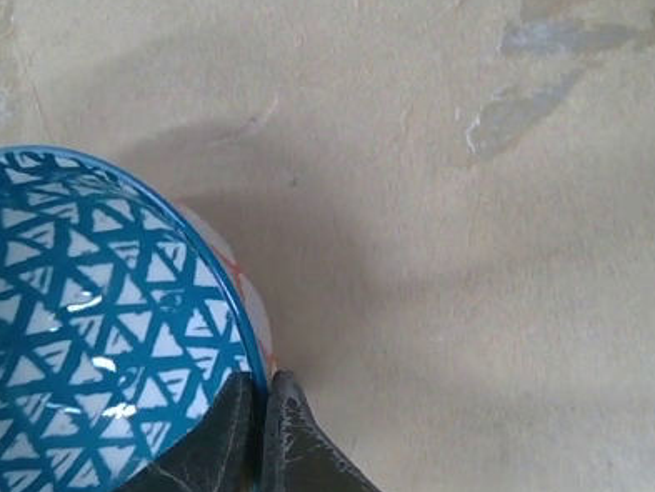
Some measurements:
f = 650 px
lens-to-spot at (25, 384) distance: 0.179 m
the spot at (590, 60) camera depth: 0.176 m
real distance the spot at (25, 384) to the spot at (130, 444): 0.035 m
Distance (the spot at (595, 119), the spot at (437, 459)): 0.106 m
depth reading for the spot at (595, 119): 0.177 m
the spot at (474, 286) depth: 0.186 m
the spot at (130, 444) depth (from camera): 0.180 m
